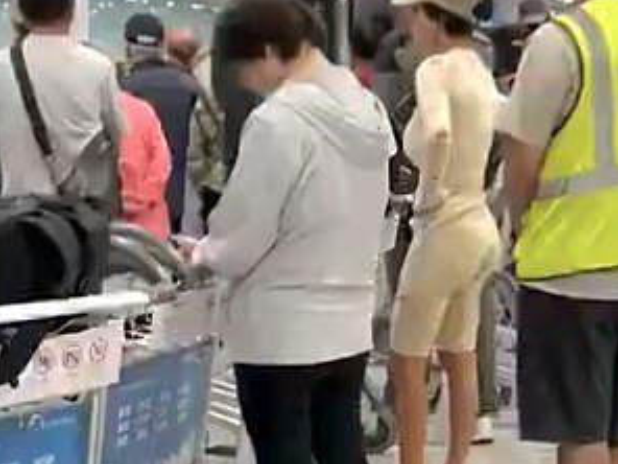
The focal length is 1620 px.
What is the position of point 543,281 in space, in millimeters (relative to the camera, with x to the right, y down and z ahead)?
(509, 107, 3533)

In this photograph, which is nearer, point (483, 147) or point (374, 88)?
point (483, 147)

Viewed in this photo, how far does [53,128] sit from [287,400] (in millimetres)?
1169

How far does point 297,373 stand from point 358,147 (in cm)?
46

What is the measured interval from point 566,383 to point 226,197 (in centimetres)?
91

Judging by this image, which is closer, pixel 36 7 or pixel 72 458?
pixel 72 458

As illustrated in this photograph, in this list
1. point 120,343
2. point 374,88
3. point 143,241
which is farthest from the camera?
point 374,88

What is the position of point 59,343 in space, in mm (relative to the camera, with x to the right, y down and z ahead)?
(-411, 184, 2667)

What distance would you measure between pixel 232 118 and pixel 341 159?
1732 millimetres

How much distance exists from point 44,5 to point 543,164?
4.17 feet

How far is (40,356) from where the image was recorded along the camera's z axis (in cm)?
263

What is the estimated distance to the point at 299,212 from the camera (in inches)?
123

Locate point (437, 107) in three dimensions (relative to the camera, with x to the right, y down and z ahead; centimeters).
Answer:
(33, -32, 415)

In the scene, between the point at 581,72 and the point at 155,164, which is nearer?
the point at 581,72

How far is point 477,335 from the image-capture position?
16.0 ft

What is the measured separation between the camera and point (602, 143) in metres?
3.46

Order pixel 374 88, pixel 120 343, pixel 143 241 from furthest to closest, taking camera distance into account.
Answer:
1. pixel 374 88
2. pixel 143 241
3. pixel 120 343

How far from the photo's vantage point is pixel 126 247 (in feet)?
10.7

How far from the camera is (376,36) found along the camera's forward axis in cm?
603

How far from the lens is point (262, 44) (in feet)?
10.5

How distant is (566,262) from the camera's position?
349 centimetres

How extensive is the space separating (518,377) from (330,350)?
2.03ft

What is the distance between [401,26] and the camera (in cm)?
439
